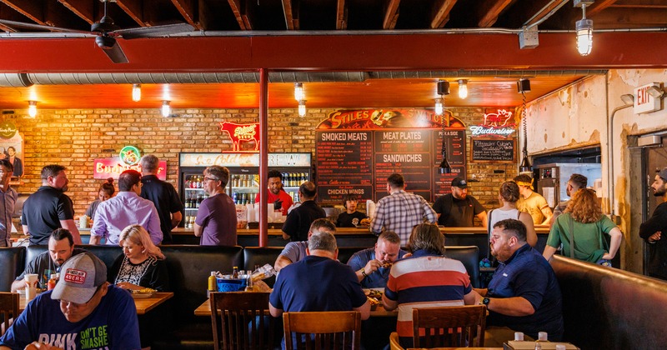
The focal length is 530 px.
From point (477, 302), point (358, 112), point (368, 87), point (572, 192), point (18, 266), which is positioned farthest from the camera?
point (358, 112)

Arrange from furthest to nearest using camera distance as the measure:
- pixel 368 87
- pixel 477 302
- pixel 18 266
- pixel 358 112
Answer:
pixel 358 112 → pixel 368 87 → pixel 18 266 → pixel 477 302

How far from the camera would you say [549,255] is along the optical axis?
4.87m

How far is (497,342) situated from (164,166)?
744cm

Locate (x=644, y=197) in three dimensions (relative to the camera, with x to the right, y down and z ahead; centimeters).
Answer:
(366, 26, 625)

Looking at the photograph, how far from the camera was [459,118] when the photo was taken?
968 cm

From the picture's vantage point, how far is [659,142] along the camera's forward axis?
589 cm

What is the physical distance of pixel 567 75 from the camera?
663 centimetres

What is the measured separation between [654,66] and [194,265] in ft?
16.5

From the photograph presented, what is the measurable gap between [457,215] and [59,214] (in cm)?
495

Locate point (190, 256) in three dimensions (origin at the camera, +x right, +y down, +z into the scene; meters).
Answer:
(-1.29, 0.73, 4.78)

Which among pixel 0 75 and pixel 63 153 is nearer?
pixel 0 75

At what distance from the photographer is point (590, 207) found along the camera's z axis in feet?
15.2

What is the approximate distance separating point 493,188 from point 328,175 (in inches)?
119

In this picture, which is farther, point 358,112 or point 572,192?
point 358,112

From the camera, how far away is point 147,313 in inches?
157

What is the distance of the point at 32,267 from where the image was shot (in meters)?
4.21

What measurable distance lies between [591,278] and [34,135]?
979 centimetres

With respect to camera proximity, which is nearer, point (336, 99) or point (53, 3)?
point (53, 3)

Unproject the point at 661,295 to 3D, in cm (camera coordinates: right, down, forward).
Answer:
(185, 68, 298)

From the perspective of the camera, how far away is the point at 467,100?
29.5 ft

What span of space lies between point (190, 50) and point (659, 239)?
4.95 metres

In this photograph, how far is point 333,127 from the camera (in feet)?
31.7
